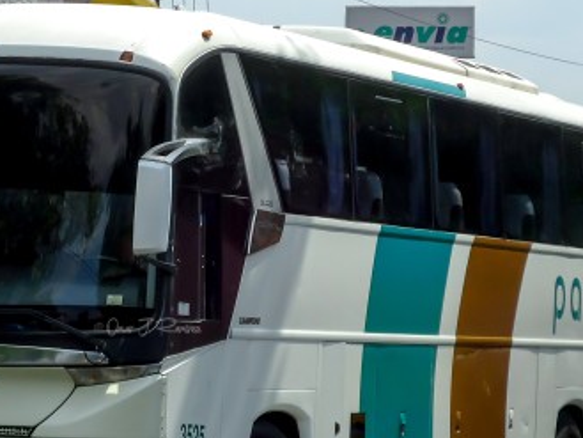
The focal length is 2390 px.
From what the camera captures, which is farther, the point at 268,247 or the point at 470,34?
the point at 470,34

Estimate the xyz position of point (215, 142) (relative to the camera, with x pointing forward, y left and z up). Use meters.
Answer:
(14.58, 0.46, 0.46)

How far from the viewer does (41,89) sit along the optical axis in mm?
14085

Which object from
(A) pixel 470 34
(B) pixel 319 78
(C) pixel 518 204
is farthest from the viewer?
(A) pixel 470 34

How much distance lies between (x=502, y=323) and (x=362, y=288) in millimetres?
2747

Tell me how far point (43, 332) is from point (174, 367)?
0.84 meters

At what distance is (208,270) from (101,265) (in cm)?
95

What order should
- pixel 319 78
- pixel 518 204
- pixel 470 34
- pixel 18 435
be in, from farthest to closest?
1. pixel 470 34
2. pixel 518 204
3. pixel 319 78
4. pixel 18 435

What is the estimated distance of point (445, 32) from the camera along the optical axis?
51935 millimetres

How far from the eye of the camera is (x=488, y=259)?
61.2 ft

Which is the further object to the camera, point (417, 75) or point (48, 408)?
point (417, 75)

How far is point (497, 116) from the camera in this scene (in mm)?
19163

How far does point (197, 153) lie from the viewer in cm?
1405

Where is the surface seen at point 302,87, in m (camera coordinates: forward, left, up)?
(15.97, -0.07, 0.87)

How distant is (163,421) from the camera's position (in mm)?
13764

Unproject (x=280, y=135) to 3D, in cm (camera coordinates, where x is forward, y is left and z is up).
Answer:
(1546, 7, 54)

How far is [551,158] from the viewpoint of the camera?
66.2 ft

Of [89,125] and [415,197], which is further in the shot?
[415,197]

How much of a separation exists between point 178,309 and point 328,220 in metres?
2.32

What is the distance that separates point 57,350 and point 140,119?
1.46m

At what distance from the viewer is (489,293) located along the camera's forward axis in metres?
18.7

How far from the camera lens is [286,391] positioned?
15.5 m

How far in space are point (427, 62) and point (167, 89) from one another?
4.73 meters
